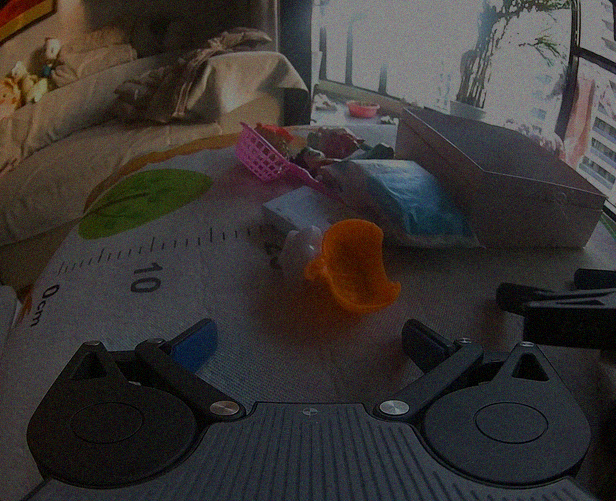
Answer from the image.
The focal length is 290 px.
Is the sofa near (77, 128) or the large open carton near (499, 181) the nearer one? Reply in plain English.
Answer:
Pretty sure it's the large open carton.
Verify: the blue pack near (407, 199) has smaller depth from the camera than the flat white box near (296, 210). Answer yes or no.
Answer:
yes
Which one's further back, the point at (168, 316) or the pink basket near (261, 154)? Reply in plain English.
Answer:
The pink basket near (261, 154) is more distant.
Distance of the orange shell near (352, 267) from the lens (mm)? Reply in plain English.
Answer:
Somewhere near 169 millimeters.
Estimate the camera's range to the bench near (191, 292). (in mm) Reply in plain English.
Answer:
Roughly 174 millimeters from the viewpoint.
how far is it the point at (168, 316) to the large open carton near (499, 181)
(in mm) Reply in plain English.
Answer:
Somewhere around 242 millimeters.
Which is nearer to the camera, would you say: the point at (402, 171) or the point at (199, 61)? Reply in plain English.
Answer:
The point at (402, 171) is in front.
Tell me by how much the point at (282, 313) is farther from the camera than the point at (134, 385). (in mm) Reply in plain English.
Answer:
103 millimeters more distance.
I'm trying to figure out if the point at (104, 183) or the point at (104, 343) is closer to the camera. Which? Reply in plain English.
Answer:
The point at (104, 343) is closest.
